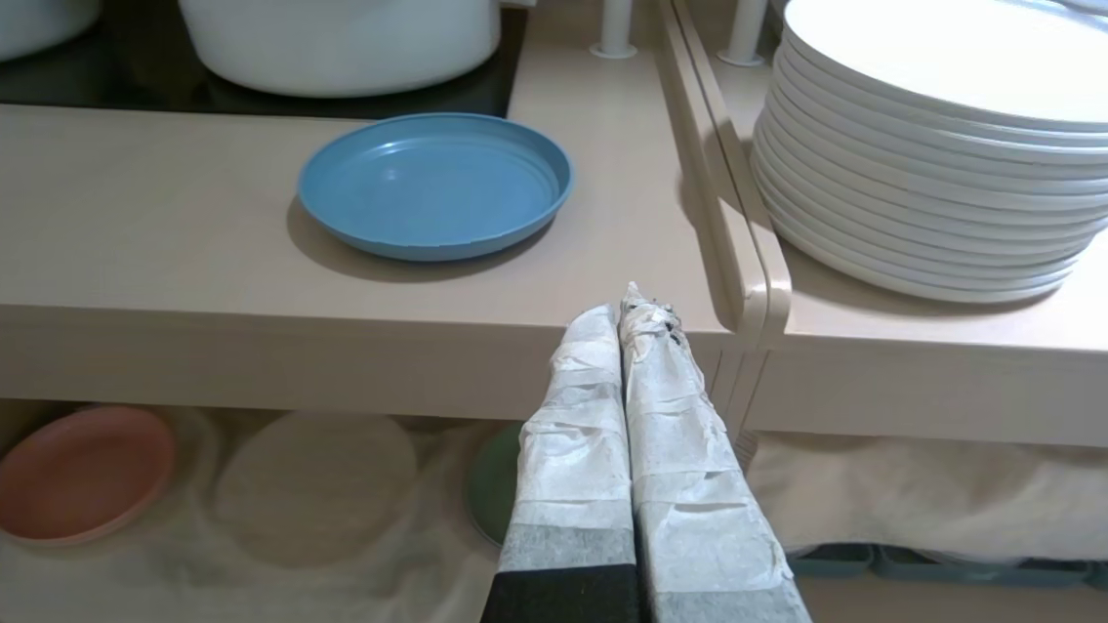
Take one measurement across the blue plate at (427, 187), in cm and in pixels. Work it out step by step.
Physical size ≈ 18.9 cm
Endpoints: (299, 187), (571, 187)
Size in pixels = 571 - 299 = 272 px
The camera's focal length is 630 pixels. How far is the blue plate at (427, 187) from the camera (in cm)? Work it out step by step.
Distance = focal length × physical size / size in pixels = 630 × 18.9 / 272 = 43.8 cm
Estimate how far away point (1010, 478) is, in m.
0.64
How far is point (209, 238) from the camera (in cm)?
42.0
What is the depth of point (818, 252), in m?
0.41
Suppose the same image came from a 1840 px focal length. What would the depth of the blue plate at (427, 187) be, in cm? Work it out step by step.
Distance = focal length × physical size / size in pixels = 1840 × 18.9 / 272 = 127.9 cm
